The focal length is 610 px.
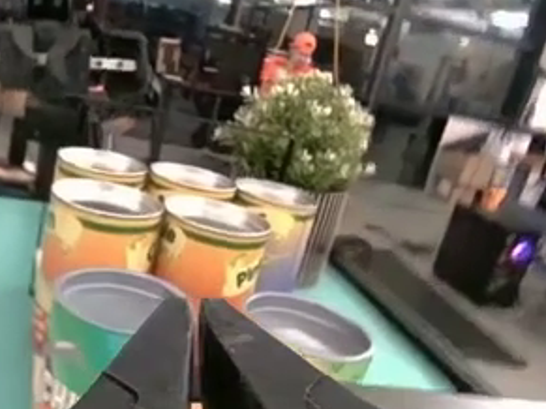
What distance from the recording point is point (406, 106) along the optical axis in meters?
5.15

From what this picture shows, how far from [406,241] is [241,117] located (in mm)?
3812

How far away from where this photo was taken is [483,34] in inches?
202.71

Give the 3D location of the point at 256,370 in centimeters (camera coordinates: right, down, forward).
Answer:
(-0.2, 2.1, 7.7)

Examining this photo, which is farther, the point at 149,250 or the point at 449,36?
the point at 449,36

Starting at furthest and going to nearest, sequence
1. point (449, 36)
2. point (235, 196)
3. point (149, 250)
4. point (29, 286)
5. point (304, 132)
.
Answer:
point (449, 36) → point (304, 132) → point (29, 286) → point (235, 196) → point (149, 250)

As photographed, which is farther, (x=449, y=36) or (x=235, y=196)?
(x=449, y=36)

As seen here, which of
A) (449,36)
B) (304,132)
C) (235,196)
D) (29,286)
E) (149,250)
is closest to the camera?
(149,250)

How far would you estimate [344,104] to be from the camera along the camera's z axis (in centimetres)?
65.9

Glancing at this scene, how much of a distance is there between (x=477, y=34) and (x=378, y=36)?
80.4cm

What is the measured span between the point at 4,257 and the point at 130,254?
0.967 ft

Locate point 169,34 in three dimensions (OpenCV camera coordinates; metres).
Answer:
(-0.741, -1.206, 4.343)

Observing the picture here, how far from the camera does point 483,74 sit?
5.23 meters

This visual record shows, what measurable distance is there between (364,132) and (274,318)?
1.349 feet

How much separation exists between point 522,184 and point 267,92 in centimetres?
364.3

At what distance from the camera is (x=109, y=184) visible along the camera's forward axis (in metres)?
0.38

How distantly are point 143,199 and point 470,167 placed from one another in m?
5.24

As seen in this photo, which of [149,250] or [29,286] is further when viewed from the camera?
[29,286]

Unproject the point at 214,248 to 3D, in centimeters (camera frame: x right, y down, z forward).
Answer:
(-3.3, 2.5, 34.2)

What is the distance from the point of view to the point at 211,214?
1.221 ft

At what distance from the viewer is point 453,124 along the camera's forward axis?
5347 millimetres

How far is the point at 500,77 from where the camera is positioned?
17.244ft

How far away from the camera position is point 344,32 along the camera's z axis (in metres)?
4.82
